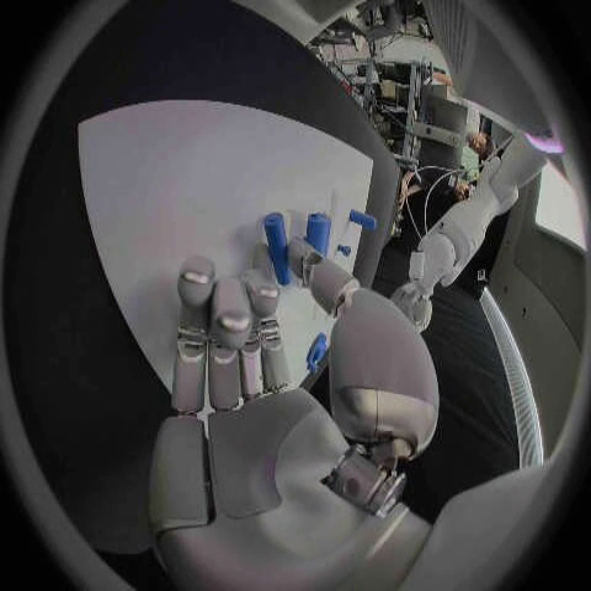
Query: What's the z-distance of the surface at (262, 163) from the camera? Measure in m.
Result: Around 0.106 m.
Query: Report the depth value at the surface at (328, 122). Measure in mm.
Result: Roughly 136 mm.
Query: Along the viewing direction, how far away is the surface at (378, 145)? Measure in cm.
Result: Close to 25.7 cm.
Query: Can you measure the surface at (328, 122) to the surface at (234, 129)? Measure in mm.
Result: 111 mm or so.
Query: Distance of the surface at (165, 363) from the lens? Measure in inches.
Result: 4.0 in or so.
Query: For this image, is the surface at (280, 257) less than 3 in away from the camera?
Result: no
